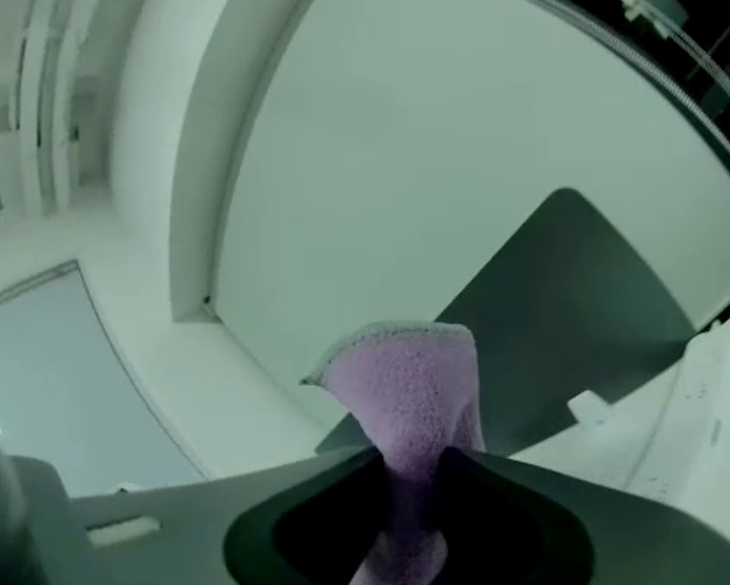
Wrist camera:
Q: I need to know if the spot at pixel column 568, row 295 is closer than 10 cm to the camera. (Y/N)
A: N
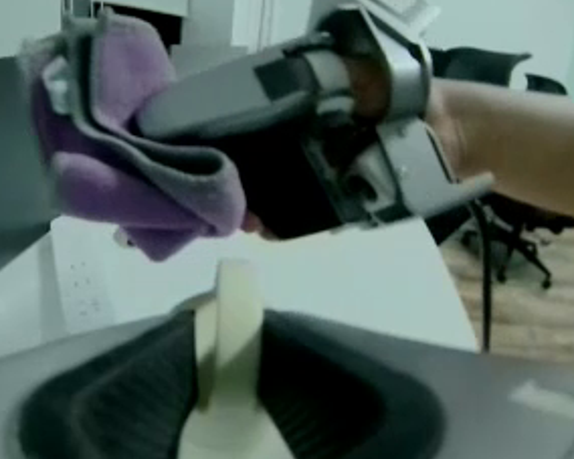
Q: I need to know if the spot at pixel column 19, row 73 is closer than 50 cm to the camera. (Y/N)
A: Y
